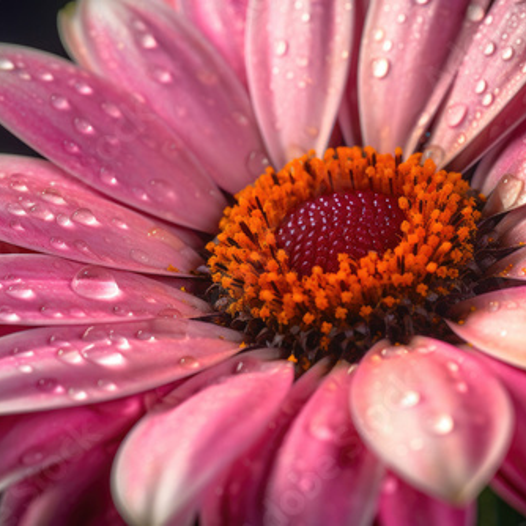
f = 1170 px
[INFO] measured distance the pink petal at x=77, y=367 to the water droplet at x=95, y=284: 1.5 cm.
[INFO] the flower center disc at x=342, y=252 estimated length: 2.7 cm.
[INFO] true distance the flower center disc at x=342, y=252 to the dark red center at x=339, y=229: 0.3 cm.
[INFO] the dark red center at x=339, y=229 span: 1.3 cm.
